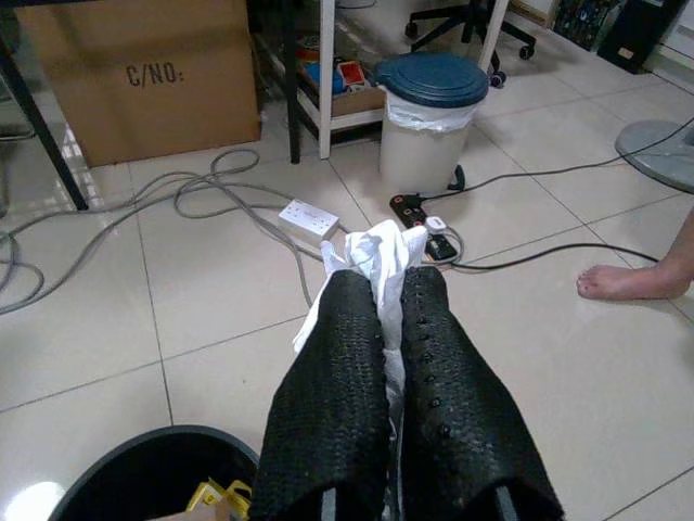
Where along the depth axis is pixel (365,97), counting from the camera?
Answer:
50.5 inches.
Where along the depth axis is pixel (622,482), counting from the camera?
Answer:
30.6 inches.
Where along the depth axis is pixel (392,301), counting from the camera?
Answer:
3.3 inches.
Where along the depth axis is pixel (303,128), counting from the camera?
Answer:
55.8 inches.
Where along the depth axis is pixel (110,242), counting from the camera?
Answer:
41.9 inches.
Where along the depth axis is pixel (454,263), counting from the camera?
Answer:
42.3 inches.
